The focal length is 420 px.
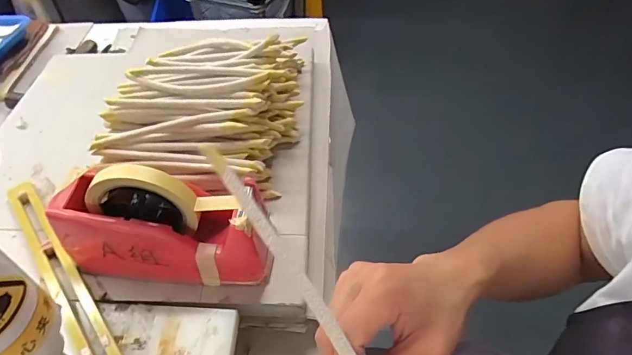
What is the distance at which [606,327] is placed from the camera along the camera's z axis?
0.972 ft

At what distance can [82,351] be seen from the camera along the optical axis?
361 millimetres

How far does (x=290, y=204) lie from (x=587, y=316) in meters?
0.28

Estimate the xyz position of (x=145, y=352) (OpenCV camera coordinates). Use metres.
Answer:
(-0.157, 0.160, 0.374)

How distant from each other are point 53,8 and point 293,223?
191.3cm

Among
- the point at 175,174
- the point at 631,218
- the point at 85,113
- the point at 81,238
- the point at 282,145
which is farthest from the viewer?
the point at 85,113

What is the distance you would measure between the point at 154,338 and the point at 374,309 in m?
0.23

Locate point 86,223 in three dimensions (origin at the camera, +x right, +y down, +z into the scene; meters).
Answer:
(-0.206, 0.041, 0.363)

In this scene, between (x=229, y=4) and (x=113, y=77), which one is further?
(x=229, y=4)

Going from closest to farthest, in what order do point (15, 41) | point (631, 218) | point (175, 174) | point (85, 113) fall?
1. point (631, 218)
2. point (175, 174)
3. point (85, 113)
4. point (15, 41)

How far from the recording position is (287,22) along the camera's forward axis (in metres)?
0.85

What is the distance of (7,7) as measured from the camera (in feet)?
6.10

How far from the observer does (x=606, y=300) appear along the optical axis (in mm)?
313

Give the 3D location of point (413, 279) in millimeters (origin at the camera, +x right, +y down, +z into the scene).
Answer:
(63, 67, 282)

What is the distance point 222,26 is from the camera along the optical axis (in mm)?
787

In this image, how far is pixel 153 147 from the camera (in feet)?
1.51

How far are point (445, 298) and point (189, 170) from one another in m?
0.29

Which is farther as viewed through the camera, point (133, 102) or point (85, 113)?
point (85, 113)

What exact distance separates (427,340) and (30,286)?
239 mm

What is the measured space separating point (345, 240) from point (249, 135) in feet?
3.27

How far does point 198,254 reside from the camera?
0.38 metres

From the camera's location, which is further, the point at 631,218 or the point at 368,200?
the point at 368,200

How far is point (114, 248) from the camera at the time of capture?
0.38m
